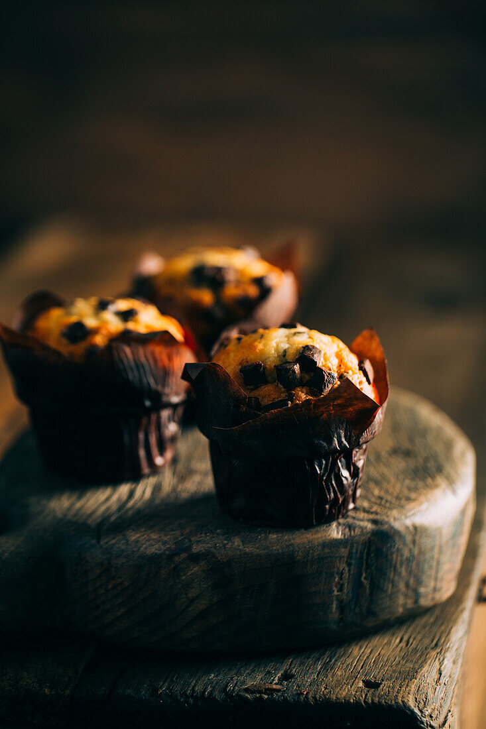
Depth reading at the muffin top at <292, 366>?
1. 0.220 m 2. 0.448 m

2.

the camera and the muffin at <290, 421> less than 0.31 m apart?
1. Yes 2. No

2.

How far from the muffin top at <292, 366> is the muffin at <290, 421>?
1. 0.220 m 2. 0.051 m 3. 0.025 m 4. 0.106 m

3.

The surface at <286, 570> is how far from the camera?
1. 0.453 m 2. 0.219 m

1.

